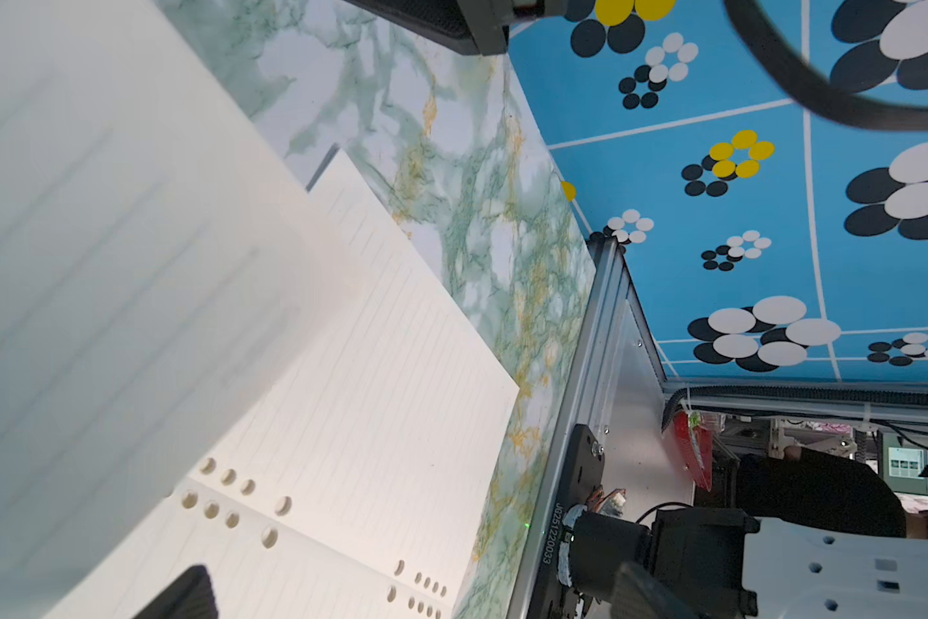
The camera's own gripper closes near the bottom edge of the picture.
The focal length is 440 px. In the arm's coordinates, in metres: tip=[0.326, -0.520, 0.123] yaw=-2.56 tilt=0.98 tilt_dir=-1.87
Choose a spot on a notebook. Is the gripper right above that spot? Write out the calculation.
Notebook: at (325, 512)
Going straight down, the gripper lands at: (202, 506)
Offset right in the picture ≈ 0.057 m
Offset up in the picture ≈ -0.014 m
Picture right, in the arm's axes = (cos(yaw), sin(yaw)) = (cos(-2.56), sin(-2.56)) = (-0.836, -0.549)
Picture up, in the arm's axes = (-sin(yaw), cos(yaw)) = (0.549, -0.836)
Move = offset right * picture right + offset up * picture up = 0.057 * (-0.836, -0.549) + (-0.014) * (0.549, -0.836) = (-0.055, -0.020) m
New position = tip + move = (0.326, -0.520) + (-0.055, -0.020) = (0.271, -0.540) m
Length of the move = sqrt((-0.055)^2 + (-0.020)^2) = 0.059 m
Lined up (within 0.02 m)? 0.059 >= 0.02, so no
